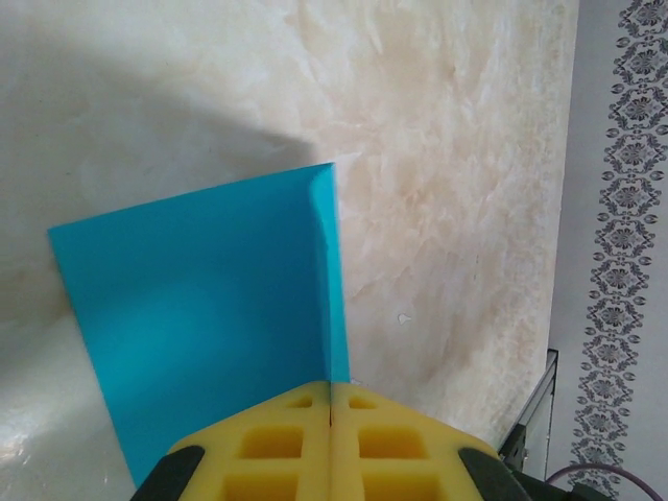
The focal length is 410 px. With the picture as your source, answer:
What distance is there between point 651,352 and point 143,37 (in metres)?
0.73

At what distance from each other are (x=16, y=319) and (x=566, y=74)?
59.5 centimetres

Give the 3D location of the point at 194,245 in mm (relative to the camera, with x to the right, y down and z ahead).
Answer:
(-39, -2, 119)

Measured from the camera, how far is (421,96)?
0.741ft

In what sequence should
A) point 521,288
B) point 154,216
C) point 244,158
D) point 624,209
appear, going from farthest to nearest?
point 624,209, point 521,288, point 244,158, point 154,216

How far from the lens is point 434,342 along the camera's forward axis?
10.96 inches

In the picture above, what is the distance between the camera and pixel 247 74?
0.14 meters

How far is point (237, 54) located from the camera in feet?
0.43

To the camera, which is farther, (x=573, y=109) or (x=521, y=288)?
(x=573, y=109)

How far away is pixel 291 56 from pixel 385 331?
0.14 m

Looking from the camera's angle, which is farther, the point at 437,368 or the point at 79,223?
the point at 437,368

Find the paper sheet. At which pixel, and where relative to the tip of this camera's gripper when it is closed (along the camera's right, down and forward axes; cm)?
(208,313), offset (-3.7, -1.6, 3.0)

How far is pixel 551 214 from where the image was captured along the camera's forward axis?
0.52 meters

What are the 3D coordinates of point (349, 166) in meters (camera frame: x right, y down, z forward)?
(0.010, -0.039, 0.183)

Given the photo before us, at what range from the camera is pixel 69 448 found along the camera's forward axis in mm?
105

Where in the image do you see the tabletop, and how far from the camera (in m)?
[450, 158], 0.265 m

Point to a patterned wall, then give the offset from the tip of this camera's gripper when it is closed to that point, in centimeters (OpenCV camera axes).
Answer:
(625, 208), offset (42.6, -10.0, 48.7)

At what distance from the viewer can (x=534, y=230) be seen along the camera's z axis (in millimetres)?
460

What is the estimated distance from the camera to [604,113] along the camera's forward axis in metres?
0.58

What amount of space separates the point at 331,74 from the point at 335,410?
137mm
